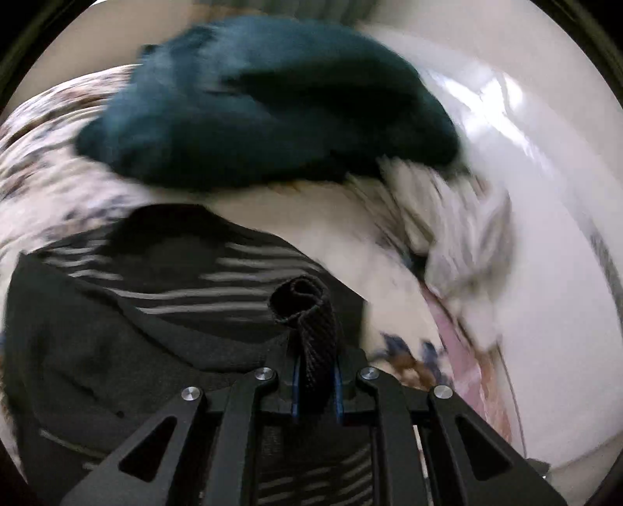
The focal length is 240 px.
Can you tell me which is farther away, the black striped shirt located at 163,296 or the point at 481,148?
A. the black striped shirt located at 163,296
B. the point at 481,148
B
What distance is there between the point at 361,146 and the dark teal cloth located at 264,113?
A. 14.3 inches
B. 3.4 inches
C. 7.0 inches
C
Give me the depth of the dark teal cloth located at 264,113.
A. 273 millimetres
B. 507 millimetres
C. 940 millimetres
A
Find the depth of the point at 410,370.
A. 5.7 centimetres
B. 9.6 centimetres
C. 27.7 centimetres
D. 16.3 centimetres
C
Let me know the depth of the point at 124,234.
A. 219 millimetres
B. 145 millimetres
A
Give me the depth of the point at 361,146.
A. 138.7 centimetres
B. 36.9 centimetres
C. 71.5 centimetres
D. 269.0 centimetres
B
